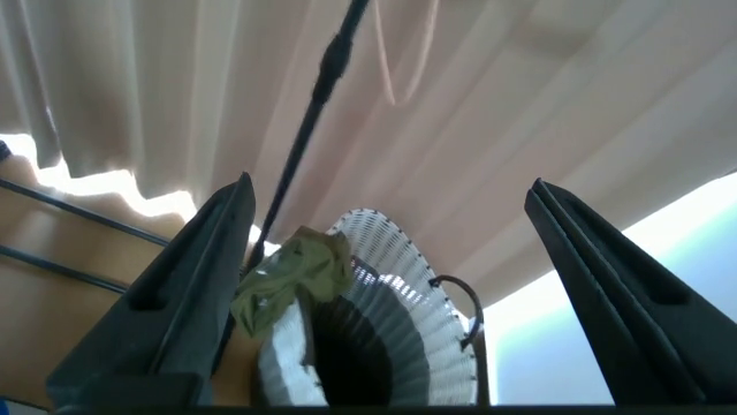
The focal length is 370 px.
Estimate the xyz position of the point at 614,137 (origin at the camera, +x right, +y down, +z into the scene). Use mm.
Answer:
(562, -161, 839)

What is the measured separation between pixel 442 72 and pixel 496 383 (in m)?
0.93

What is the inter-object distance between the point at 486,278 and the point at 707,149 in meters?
0.69

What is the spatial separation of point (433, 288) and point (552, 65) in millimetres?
489

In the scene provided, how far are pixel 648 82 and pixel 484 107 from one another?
313mm

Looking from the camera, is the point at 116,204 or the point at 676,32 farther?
the point at 116,204

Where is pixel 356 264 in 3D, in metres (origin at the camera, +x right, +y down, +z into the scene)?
(-0.024, 0.136, 0.915)

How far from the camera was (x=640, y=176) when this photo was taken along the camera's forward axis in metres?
0.88

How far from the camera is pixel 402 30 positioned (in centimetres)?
66.7

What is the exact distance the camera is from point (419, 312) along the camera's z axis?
2.538 feet

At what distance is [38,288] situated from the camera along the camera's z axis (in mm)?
821

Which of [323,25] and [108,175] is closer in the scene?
[323,25]

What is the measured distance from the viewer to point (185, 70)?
2.444ft

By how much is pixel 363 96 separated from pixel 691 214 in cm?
75.6

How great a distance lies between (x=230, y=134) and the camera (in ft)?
2.90

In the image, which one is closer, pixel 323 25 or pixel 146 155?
pixel 323 25

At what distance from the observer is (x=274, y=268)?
60.1 centimetres

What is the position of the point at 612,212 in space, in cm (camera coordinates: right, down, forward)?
(61.2, 1.0, 92.4)

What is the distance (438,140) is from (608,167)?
1.369ft

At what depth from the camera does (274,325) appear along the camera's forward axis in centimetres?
62.6

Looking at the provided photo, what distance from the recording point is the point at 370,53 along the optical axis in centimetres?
70.3
